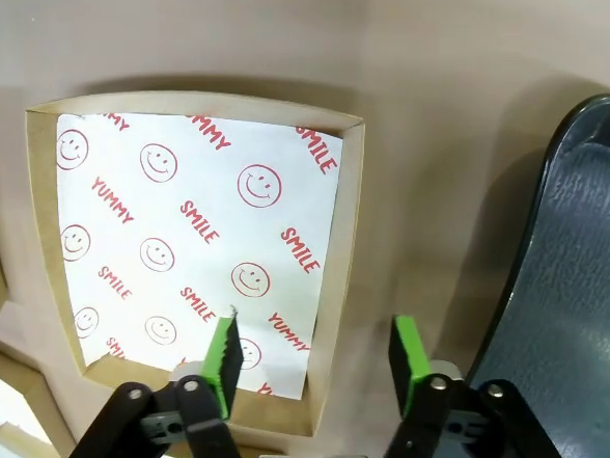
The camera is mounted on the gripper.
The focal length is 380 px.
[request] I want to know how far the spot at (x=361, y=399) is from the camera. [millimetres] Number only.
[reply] 186
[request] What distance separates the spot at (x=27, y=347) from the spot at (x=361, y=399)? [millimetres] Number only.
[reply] 239
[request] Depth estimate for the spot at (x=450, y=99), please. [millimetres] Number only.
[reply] 124
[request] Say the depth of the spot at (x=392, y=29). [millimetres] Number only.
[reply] 117
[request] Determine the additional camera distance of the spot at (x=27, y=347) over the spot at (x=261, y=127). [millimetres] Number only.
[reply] 82
